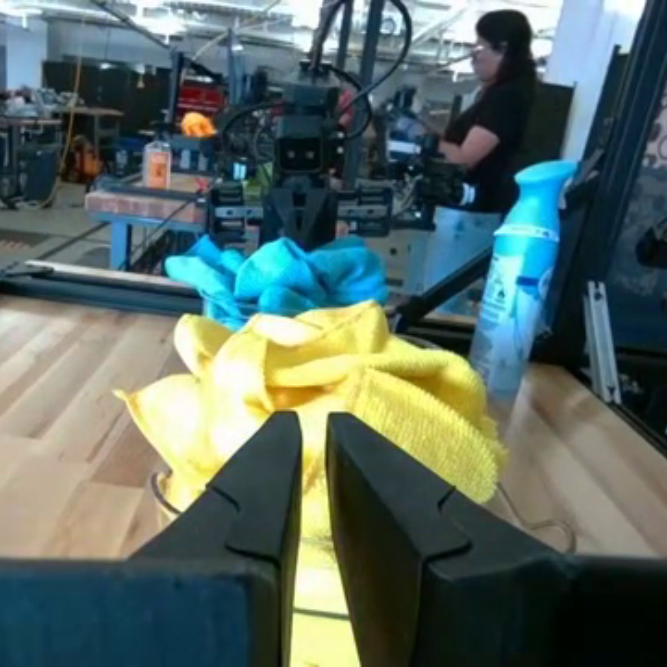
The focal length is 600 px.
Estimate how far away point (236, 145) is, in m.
0.624
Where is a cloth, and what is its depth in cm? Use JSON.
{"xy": [286, 280], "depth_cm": 52.1}
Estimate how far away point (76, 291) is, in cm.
77.9
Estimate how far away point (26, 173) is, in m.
4.693
